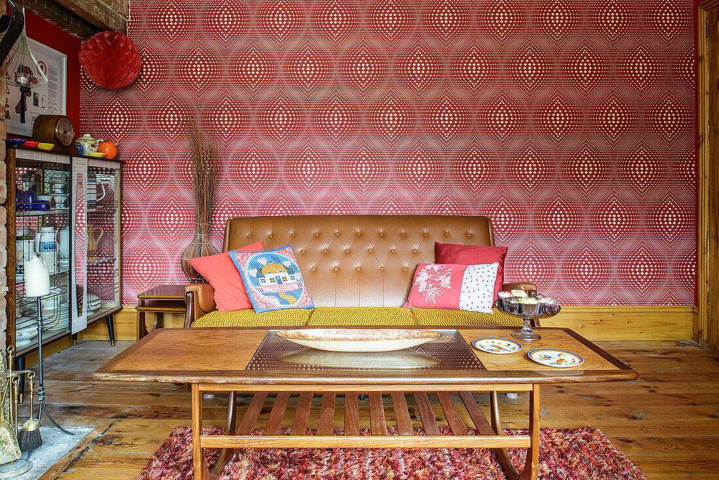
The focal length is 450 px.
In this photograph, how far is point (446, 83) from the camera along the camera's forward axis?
3.44 meters

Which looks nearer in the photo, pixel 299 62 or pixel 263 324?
pixel 263 324

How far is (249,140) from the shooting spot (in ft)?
11.3

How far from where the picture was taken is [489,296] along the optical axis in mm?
2586

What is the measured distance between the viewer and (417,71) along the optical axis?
11.3 ft

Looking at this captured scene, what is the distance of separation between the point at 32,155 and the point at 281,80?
170 centimetres

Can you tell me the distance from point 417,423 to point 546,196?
2146 mm

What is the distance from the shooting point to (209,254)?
331 cm

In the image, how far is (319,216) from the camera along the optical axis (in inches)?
122

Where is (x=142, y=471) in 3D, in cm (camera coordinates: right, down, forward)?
(-82, 88, 172)

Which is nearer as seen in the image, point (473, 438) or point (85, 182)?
point (473, 438)

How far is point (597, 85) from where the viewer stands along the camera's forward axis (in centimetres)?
346

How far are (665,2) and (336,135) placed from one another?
2.69 m

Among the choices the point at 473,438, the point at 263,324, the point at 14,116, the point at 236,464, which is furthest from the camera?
the point at 14,116

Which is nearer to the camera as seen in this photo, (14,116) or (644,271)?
(14,116)

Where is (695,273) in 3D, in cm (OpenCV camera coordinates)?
(259, 25, 350)

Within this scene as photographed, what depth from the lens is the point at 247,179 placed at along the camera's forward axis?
11.3 feet

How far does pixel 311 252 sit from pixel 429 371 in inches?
68.7

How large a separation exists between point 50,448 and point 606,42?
4.25m

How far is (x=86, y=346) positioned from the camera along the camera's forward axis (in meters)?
3.25

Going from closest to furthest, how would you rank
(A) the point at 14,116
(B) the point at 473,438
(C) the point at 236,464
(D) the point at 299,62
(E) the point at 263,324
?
(B) the point at 473,438
(C) the point at 236,464
(E) the point at 263,324
(A) the point at 14,116
(D) the point at 299,62

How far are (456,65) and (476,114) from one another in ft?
1.29

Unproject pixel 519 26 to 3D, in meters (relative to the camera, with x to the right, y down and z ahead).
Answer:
(1.21, -1.62, 3.44)
